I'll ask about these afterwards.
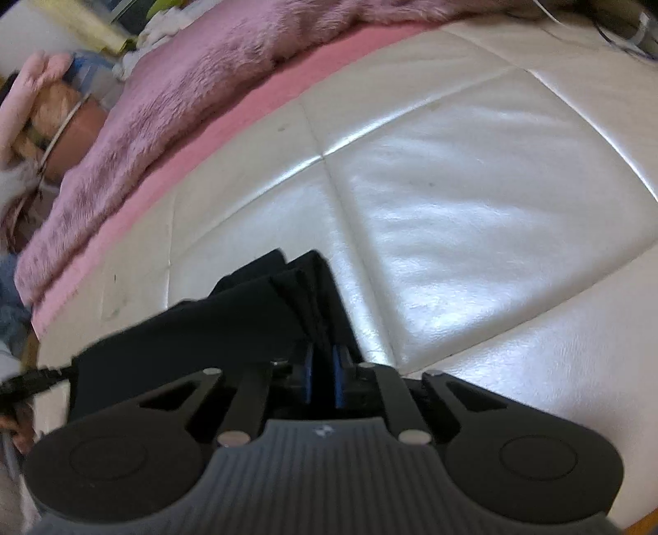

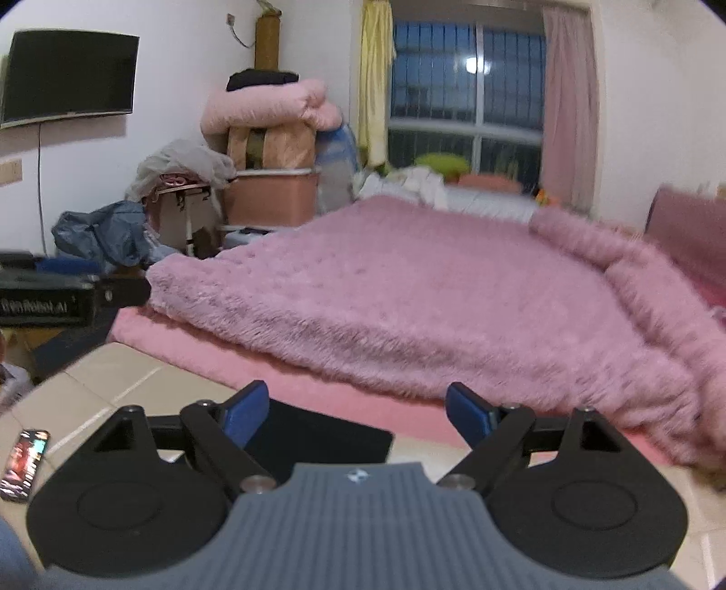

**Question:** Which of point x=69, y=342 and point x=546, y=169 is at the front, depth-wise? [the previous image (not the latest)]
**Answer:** point x=546, y=169

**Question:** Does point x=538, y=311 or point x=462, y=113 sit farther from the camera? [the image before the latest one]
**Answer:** point x=462, y=113

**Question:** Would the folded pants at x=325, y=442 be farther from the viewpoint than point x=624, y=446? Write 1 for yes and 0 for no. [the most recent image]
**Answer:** 1

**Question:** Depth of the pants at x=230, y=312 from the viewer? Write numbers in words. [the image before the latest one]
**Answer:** one hundred eighty-seven millimetres

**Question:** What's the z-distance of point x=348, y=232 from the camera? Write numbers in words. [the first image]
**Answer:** two hundred two millimetres

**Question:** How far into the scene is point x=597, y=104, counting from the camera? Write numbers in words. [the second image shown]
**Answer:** one thousand five hundred thirteen millimetres

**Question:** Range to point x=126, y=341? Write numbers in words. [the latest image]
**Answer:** six hundred fifty-six millimetres

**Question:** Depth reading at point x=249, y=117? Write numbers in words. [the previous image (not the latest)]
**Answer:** three hundred fifty-three millimetres

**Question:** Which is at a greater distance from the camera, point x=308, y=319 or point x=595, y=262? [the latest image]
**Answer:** point x=595, y=262

